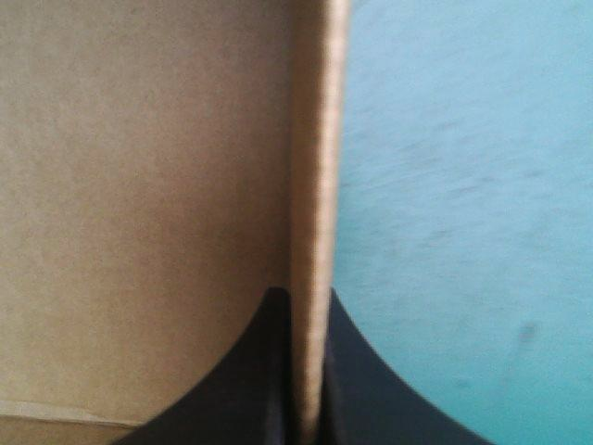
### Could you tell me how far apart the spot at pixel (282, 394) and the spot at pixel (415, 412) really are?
about 2.1 cm

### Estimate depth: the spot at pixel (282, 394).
about 7.5 cm

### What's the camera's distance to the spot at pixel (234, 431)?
about 6.1 cm

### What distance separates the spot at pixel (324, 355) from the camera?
about 8.6 cm

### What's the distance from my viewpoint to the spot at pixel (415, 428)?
about 6.3 cm

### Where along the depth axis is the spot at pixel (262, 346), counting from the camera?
about 8.9 cm

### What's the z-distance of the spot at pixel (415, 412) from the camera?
about 6.8 cm

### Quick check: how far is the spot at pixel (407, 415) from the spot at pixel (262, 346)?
about 3.1 cm

